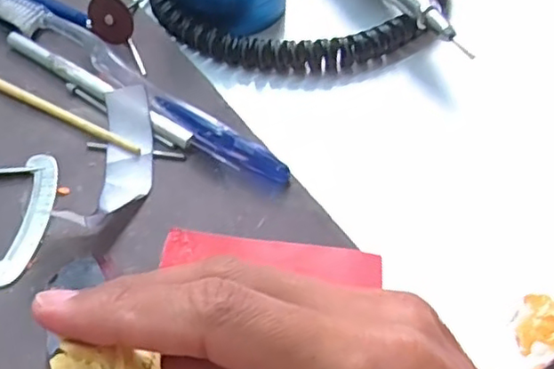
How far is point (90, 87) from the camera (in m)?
0.29
